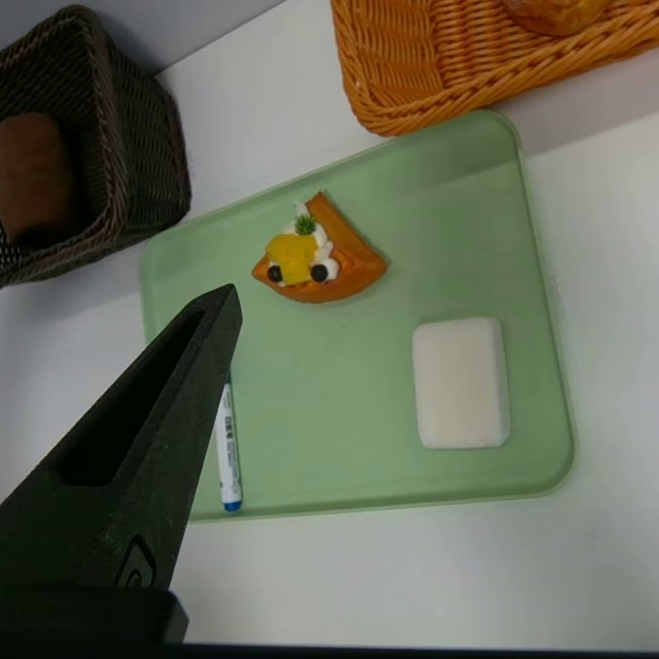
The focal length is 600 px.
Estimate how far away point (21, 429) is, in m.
0.67
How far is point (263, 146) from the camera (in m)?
0.52
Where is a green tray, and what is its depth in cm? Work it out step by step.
Location: (430, 190)
Edge pixels: (318, 170), (382, 506)
Apparent size = sqrt((382 - 318)^2 + (506 - 170)^2) = 342 px
Real size ≈ 27.1 cm
Depth = focal length * real size / apparent size = 600 * 27.1 / 342 = 47.5 cm
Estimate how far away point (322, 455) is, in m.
0.47
